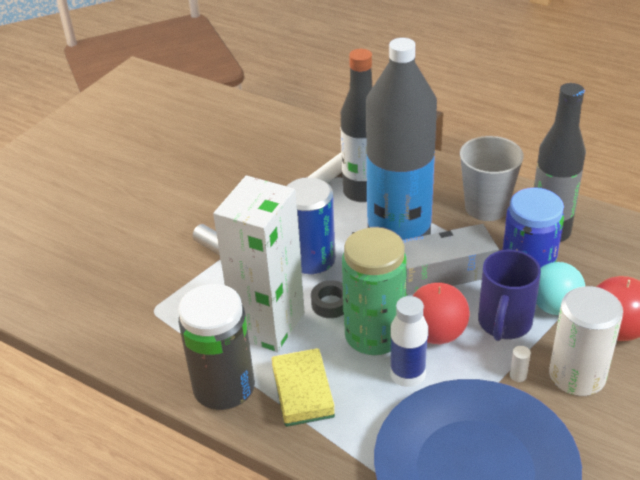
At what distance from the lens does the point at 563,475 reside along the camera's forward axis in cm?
98.5

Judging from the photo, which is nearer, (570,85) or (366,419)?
(366,419)

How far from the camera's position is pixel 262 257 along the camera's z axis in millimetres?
1048

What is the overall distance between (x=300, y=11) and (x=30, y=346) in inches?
111.22

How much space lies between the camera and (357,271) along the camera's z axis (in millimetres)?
1053

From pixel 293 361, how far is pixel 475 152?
428 mm

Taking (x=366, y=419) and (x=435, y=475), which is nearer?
(x=435, y=475)

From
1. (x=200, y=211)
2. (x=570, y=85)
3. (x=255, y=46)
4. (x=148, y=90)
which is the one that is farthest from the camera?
(x=255, y=46)

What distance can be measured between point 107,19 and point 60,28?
0.631 feet

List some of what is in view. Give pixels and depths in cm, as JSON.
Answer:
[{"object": "box", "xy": [262, 258], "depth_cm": 104.9}, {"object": "cylinder", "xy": [520, 363], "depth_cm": 107.9}]

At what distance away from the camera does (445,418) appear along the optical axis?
3.469 feet

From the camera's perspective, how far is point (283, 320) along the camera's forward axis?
1.140 meters

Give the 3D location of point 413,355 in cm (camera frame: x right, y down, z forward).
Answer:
(10.8, 13.3, 106.5)

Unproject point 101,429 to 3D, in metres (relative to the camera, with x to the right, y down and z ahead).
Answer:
(-0.530, 0.459, 2.239)

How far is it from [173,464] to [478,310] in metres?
1.201

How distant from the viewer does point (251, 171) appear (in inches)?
56.47

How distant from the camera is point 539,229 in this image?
1160 millimetres

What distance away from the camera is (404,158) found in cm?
114.9
